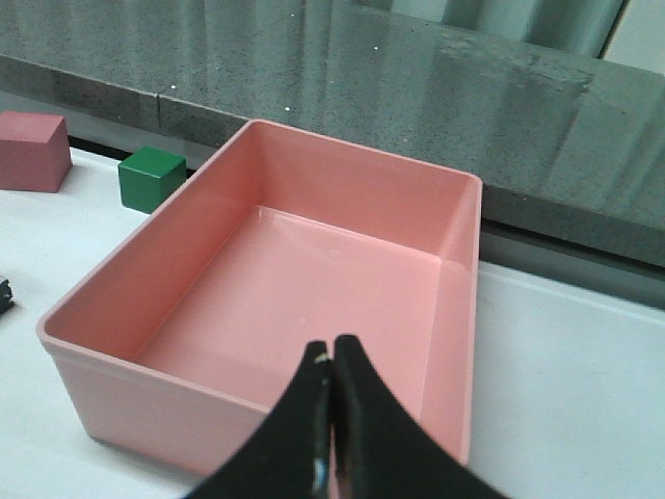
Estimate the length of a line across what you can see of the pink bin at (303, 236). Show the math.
Physical size ≈ 25.3 cm
Edges: (72, 289), (474, 308)
Size in the image = √((474 − 72)² + (308 − 289)²) = 402 px
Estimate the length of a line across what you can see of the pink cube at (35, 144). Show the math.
Physical size ≈ 8.1 cm
Edges: (35, 113), (35, 190)
Size in the image = 190 − 113 = 77 px
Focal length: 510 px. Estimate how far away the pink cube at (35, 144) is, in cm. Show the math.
Depth = focal length × physical size / size in the image = 510 × 8.1 / 77 = 53.6 cm
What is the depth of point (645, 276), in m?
0.53
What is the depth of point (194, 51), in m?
0.67
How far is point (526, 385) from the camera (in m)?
0.43
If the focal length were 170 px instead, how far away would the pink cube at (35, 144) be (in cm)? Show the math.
Depth = focal length × physical size / size in the image = 170 × 8.1 / 77 = 17.9 cm
